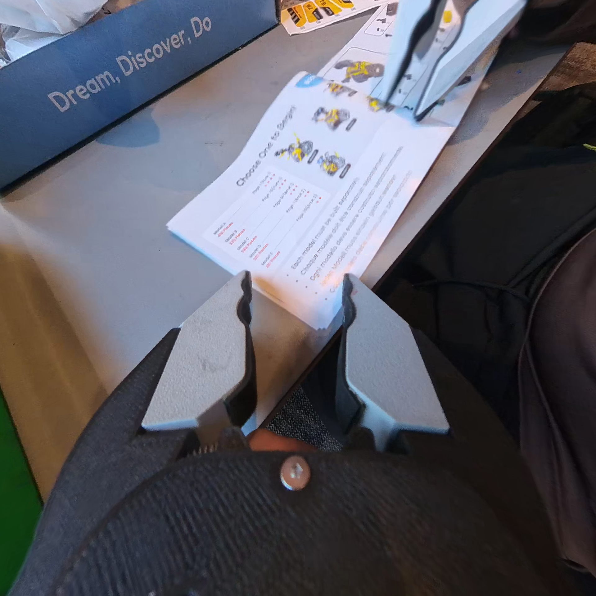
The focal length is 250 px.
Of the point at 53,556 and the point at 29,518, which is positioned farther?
the point at 29,518

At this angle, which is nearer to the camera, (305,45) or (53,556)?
(53,556)

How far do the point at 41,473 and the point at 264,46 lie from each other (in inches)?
14.85

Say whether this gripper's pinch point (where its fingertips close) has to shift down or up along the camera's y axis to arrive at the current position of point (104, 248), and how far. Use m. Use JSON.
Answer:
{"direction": "up", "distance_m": 0.019}

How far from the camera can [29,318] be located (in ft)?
0.517

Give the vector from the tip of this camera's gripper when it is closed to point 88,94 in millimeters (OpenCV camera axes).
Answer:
(-163, -144, 43)

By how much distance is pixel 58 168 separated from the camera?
0.206 meters

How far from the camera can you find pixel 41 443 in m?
0.130

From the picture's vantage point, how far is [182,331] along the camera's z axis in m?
0.090

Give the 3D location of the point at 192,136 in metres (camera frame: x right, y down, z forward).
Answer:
(-0.089, -0.137, 0.211)

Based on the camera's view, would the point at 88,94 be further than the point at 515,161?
No

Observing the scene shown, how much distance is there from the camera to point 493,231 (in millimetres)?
276

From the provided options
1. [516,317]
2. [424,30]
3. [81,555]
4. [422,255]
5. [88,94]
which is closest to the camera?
[81,555]

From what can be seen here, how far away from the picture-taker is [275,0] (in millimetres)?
248

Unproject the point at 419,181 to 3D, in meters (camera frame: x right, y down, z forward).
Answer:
(0.086, -0.082, 0.177)

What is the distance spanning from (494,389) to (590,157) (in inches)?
11.68

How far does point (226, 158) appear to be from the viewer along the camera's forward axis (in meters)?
0.199

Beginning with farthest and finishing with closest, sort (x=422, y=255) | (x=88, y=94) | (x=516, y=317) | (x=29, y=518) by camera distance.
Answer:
(x=422, y=255), (x=516, y=317), (x=88, y=94), (x=29, y=518)

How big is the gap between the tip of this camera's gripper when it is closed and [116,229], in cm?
13.7

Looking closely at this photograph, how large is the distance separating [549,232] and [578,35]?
163mm

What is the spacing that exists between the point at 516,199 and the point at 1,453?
459 millimetres

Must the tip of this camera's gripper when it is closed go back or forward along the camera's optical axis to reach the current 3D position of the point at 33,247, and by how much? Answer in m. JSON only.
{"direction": "forward", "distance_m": 0.025}

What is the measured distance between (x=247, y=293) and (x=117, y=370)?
0.300 ft

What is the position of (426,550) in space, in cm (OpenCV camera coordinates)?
(2.1, 4.1, 4.1)

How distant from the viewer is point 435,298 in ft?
0.873

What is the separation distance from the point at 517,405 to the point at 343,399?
228 mm

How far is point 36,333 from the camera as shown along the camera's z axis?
0.153 metres
